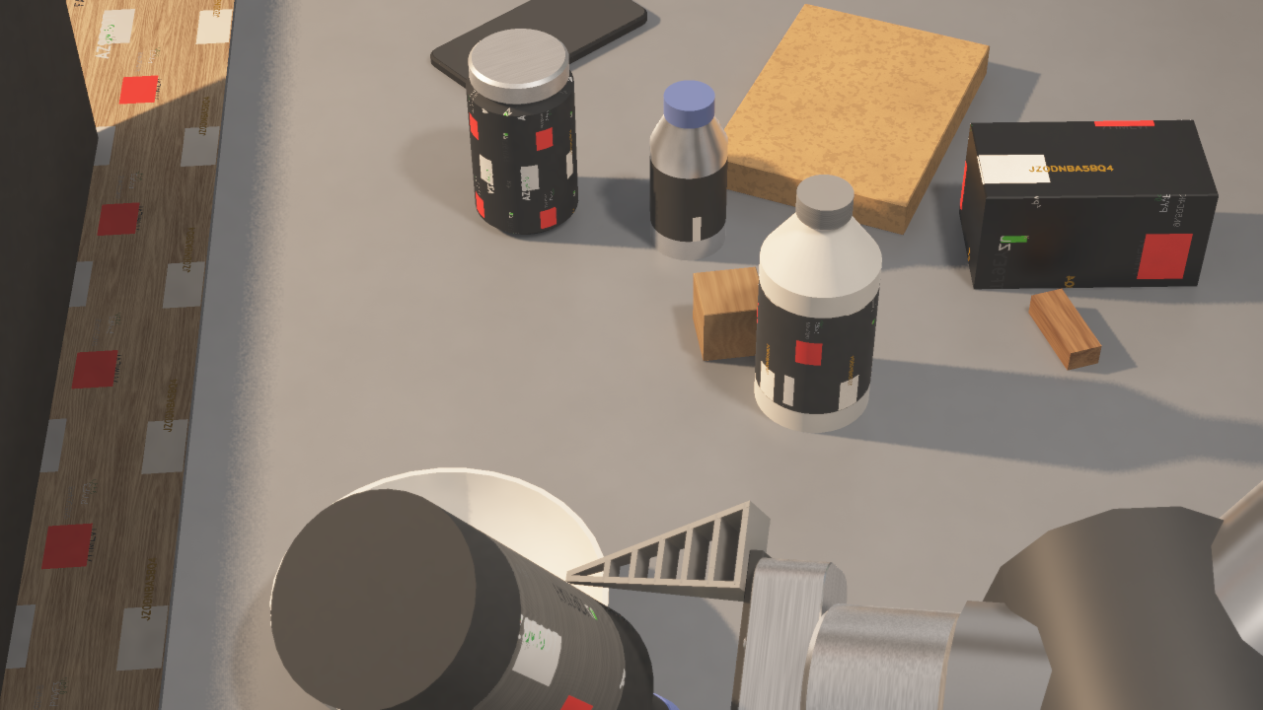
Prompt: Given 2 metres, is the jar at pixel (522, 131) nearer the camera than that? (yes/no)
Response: yes

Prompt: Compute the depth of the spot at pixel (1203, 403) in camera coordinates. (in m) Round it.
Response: 1.2

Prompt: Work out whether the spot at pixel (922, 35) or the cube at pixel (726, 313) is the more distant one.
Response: spot at pixel (922, 35)

